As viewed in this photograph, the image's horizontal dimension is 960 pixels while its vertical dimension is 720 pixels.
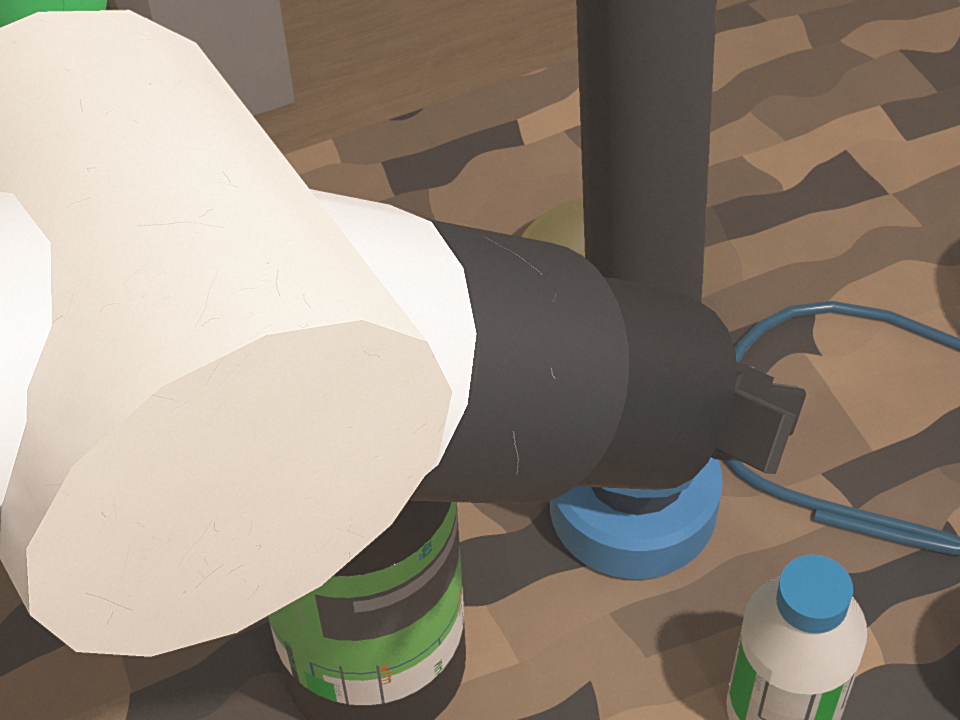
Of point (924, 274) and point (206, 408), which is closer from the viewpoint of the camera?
point (206, 408)

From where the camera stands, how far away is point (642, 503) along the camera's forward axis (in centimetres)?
81.3

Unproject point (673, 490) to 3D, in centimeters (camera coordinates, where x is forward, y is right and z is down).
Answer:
(77.5, 8.8, 5.9)

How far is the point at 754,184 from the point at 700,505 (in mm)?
248

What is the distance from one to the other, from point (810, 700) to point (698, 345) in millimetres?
296

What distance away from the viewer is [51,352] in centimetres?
33.4

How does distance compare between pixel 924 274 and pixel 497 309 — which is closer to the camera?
pixel 497 309

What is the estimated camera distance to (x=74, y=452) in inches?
12.74

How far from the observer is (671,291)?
514 millimetres

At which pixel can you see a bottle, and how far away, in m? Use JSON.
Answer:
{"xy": [798, 645], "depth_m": 0.712}

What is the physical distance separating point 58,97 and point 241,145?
40 millimetres

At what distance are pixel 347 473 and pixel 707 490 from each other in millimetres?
472

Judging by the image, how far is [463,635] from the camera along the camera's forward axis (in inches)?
31.07

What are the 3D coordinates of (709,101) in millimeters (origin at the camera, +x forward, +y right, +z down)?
(623, 84, -94)

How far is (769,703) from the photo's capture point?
0.743 metres

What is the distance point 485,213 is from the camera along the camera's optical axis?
3.231 feet

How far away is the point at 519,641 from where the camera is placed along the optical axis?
32.31 inches

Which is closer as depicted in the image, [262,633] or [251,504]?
[251,504]
